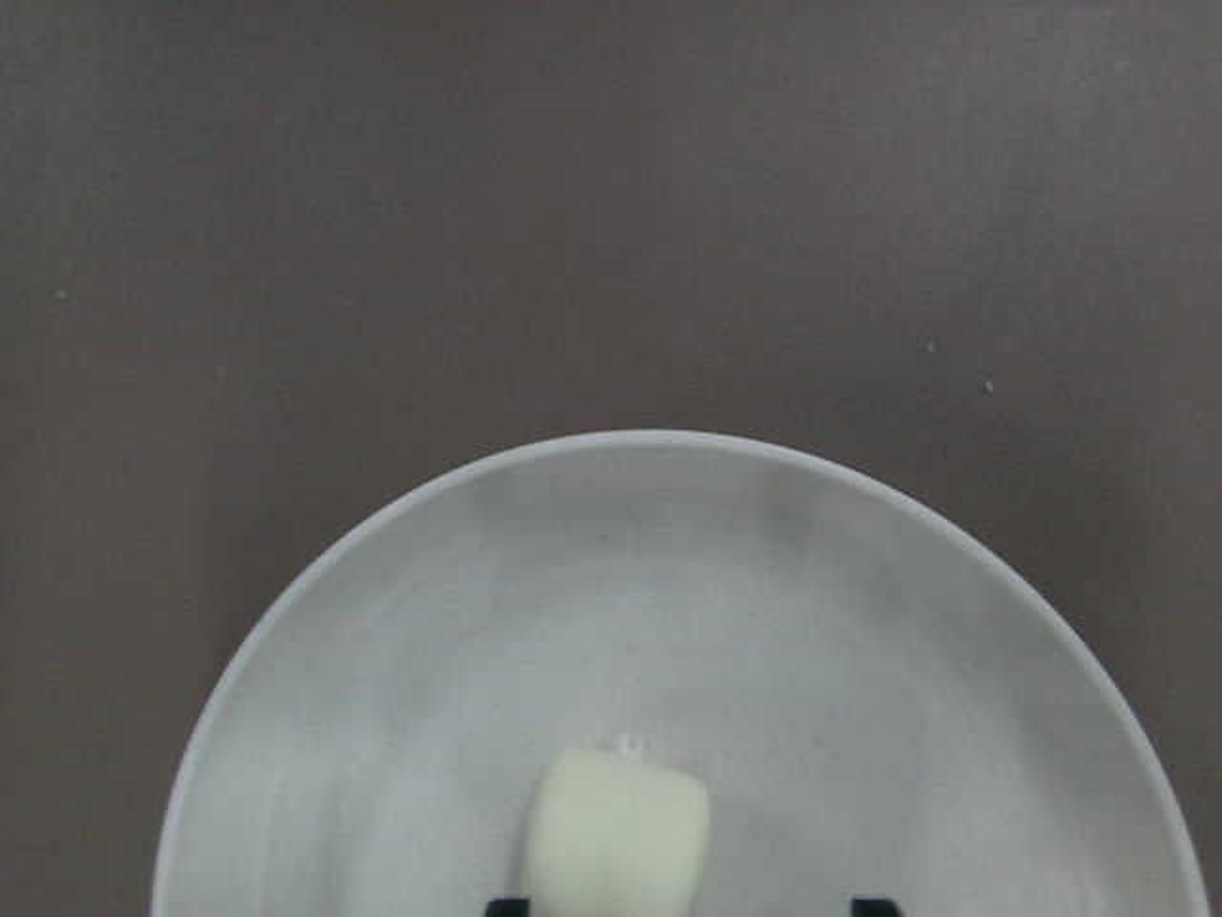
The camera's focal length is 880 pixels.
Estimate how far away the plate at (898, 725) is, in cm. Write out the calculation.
Physical size ≈ 16.7 cm
Edges: (224, 674), (1102, 674)
Size in pixels = 1102 - 224 = 878 px
Distance = focal length × physical size / size in pixels = 880 × 16.7 / 878 = 16.7 cm
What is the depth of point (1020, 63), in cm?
19.3
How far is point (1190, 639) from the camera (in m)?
0.179
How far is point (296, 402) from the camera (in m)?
0.213
